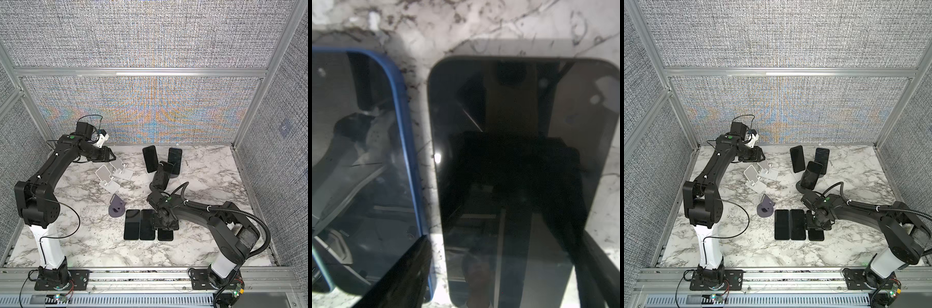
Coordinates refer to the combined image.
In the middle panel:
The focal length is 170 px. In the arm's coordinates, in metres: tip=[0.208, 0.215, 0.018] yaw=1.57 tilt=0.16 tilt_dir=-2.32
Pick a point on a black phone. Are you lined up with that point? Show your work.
Black phone: at (525, 159)
Spot straight below the gripper: (488, 245)
Error right in the image ≈ 0.016 m
Error up in the image ≈ 0.049 m
Image right, in the arm's axes = (cos(yaw), sin(yaw)) = (cos(1.57), sin(1.57)) = (0.001, 1.000)
Image up, in the arm's axes = (-sin(yaw), cos(yaw)) = (-1.000, 0.001)
Move = error right · image right + error up · image up = 0.016 · (0.001, 1.000) + 0.049 · (-1.000, 0.001) = (-0.049, 0.016) m
New position = tip + move = (0.208, 0.215) + (-0.049, 0.016) = (0.159, 0.231) m
Length of the move = √((-0.049)² + 0.016²) = 0.052 m
Lined up (within 0.02 m)? 0.052 ≥ 0.02, so no
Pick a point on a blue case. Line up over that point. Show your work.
Blue case: at (330, 159)
Spot straight below the gripper: (488, 245)
Error right in the image ≈ -0.072 m
Error up in the image ≈ 0.047 m
Image right, in the arm's axes = (cos(yaw), sin(yaw)) = (cos(1.57), sin(1.57)) = (0.001, 1.000)
Image up, in the arm's axes = (-sin(yaw), cos(yaw)) = (-1.000, 0.001)
Move = error right · image right + error up · image up = -0.072 · (0.001, 1.000) + 0.047 · (-1.000, 0.001) = (-0.047, -0.072) m
New position = tip + move = (0.208, 0.215) + (-0.047, -0.072) = (0.161, 0.143) m
Length of the move = √((-0.047)² + (-0.072)²) = 0.086 m
Lined up to begin with (within 0.02 m)? 0.086 ≥ 0.02, so no
